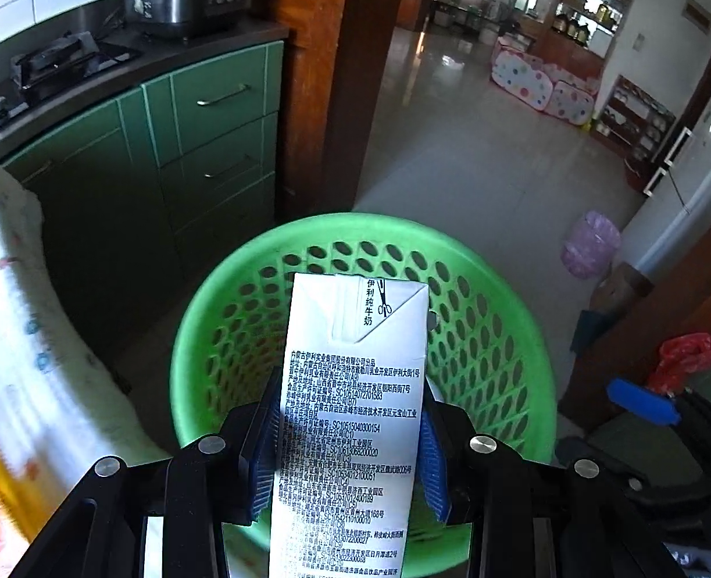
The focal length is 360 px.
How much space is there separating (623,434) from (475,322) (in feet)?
2.964

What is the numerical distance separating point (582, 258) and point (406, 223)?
1.524m

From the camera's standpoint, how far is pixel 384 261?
0.329m

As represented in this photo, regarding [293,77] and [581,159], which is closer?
[293,77]

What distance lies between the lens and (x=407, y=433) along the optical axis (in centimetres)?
9.3

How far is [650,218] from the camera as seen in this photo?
4.145 feet

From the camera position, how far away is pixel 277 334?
0.345m

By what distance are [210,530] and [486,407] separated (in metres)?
0.290

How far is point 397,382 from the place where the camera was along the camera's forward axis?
0.097 meters

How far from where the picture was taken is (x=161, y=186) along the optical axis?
0.716 m

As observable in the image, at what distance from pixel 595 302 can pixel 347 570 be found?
5.521 ft

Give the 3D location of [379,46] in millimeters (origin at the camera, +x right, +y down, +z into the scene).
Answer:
(72, -694, 858)

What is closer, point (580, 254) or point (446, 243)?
point (446, 243)

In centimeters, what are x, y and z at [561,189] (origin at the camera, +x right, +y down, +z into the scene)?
(132.6, -63.5, 197.5)

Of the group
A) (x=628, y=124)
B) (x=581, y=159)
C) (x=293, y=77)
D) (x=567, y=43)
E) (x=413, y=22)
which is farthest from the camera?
(x=413, y=22)

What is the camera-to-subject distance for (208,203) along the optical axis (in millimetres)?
895

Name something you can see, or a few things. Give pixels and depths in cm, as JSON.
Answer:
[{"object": "green perforated basket", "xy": [229, 304], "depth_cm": 25.2}, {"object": "white milk carton", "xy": [350, 433], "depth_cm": 9.4}]

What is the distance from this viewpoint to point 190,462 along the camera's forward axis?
0.225 feet
